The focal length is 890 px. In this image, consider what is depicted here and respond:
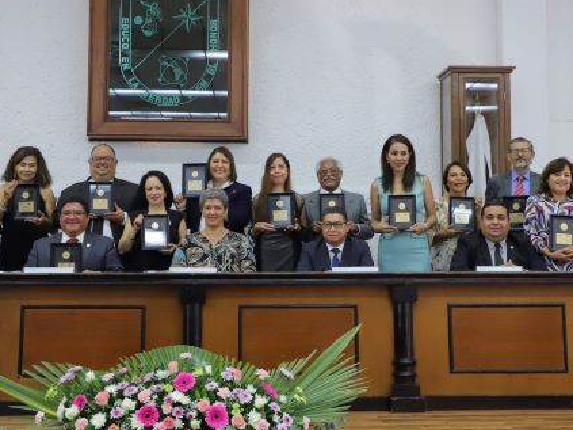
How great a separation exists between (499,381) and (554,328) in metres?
0.36

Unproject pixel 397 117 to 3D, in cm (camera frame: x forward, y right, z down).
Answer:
(693, 87, -77)

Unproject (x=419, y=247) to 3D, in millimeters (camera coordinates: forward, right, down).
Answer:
(5233, 785, 192)

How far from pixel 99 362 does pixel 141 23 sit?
3.49 meters

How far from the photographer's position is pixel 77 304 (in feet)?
13.4

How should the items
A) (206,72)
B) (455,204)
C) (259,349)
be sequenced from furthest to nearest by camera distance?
(206,72) → (455,204) → (259,349)

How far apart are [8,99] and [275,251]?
2.83 metres

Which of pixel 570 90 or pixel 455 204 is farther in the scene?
pixel 570 90

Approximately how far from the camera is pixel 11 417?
3.98m

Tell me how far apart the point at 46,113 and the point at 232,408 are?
4.66 metres

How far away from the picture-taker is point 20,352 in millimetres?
4042

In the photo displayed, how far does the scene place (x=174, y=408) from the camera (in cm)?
263

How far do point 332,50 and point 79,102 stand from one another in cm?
200

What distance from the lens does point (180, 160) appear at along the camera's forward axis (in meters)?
6.77

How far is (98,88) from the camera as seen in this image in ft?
21.8

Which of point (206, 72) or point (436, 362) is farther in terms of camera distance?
point (206, 72)

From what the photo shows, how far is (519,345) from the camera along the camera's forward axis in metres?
4.09

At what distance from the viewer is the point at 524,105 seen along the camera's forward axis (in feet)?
22.4

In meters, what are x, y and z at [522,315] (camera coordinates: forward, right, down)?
(4.11, 1.09, 0.47)

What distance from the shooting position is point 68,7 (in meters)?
6.85

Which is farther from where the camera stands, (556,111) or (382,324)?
(556,111)

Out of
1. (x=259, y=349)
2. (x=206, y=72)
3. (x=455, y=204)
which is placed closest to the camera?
(x=259, y=349)

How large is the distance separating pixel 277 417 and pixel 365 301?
148 cm
